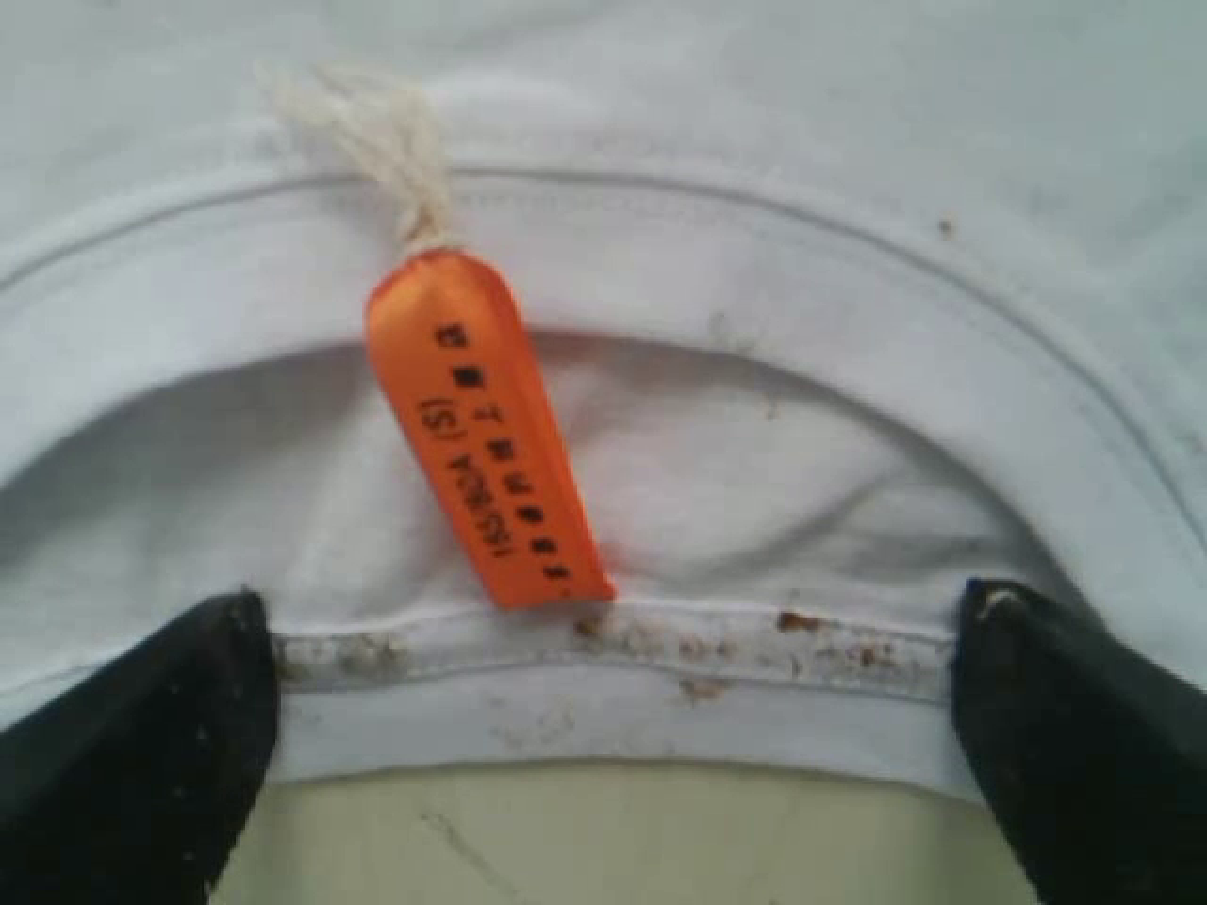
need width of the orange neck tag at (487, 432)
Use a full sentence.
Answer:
From the image, the width of the orange neck tag at (487, 432) is estimated at 15 millimeters.
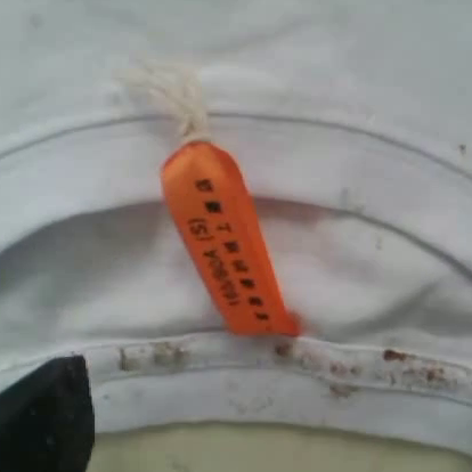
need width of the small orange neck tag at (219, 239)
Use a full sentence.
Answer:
From the image, the width of the small orange neck tag at (219, 239) is estimated at 16 millimeters.
